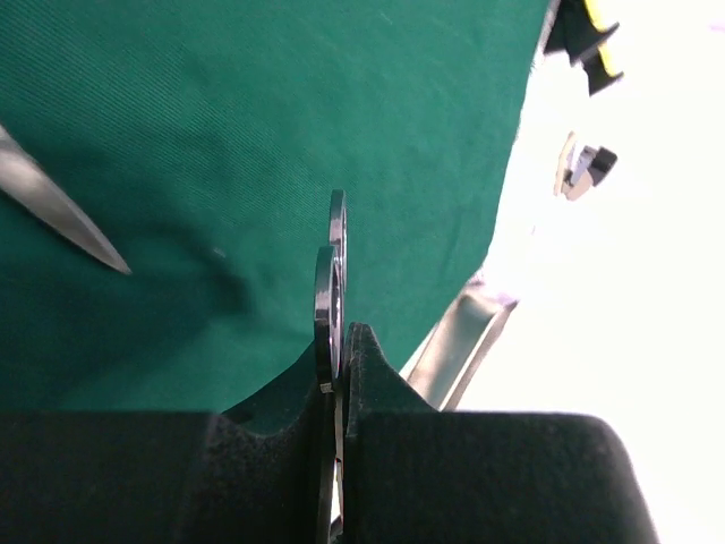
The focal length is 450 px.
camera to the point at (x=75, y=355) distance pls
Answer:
105mm.
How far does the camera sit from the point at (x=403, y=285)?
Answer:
281mm.
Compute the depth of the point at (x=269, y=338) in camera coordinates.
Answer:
176mm.
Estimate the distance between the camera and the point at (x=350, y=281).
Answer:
211mm.
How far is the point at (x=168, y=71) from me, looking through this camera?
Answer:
90mm.
